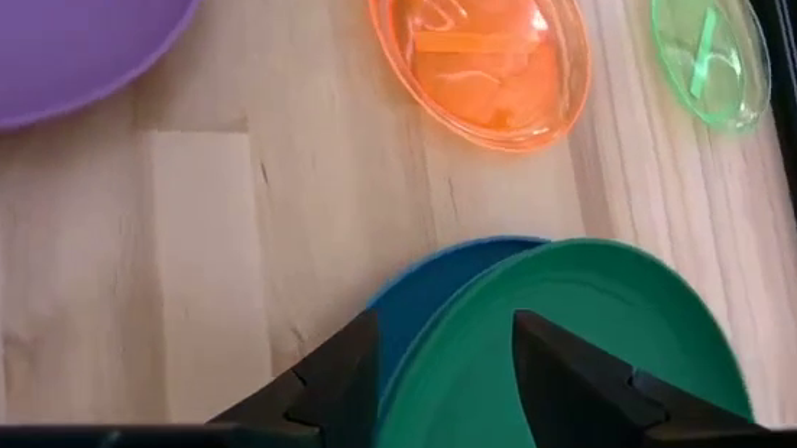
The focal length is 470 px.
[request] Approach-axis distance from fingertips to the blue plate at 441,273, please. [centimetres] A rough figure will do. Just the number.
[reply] 13
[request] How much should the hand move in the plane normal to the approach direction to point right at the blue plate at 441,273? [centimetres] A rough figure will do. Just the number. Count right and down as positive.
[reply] [1, 4]
